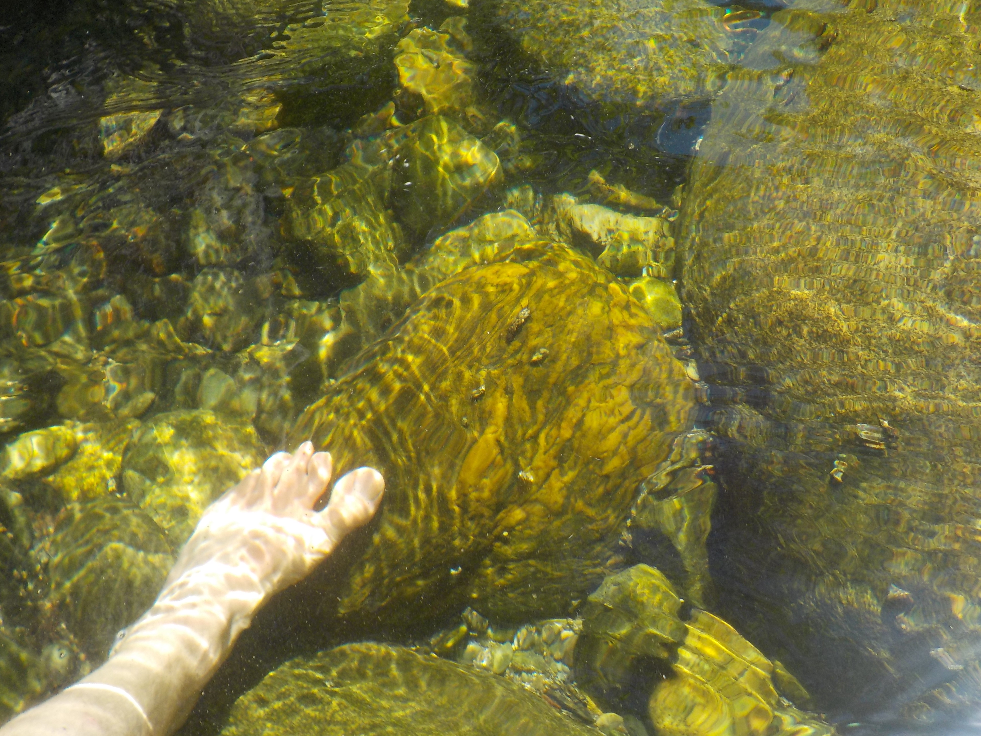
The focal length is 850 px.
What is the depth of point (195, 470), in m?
0.815
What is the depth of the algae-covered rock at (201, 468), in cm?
87.5
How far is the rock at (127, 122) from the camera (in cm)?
130.0
